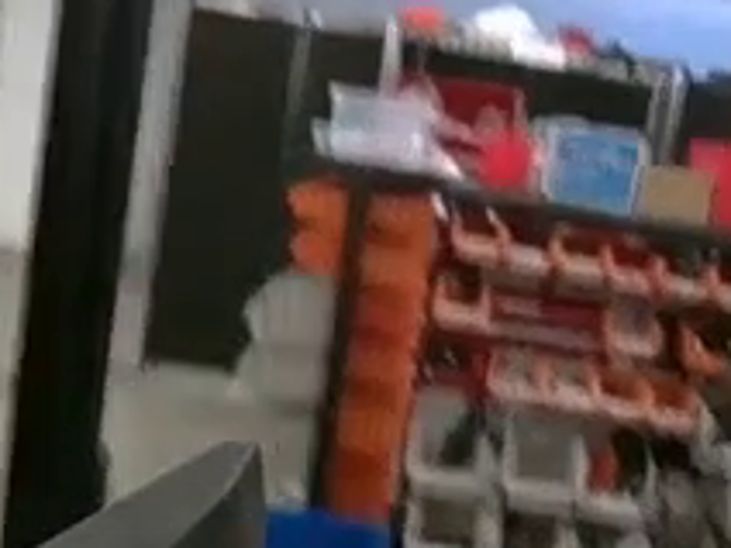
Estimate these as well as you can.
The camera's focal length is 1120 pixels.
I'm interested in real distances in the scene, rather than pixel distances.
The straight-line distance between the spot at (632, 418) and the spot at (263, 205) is 2.71 m.
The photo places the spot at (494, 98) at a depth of 4.34 m.
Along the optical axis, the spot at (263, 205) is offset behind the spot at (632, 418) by 2.47 m.
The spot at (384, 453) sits 2.67 m from the camera.
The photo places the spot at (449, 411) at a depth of 2.33 m.
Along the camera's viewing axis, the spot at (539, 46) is 4.45 m out.
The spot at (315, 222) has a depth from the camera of 2.77 m.
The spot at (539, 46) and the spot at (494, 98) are 0.32 m apart.
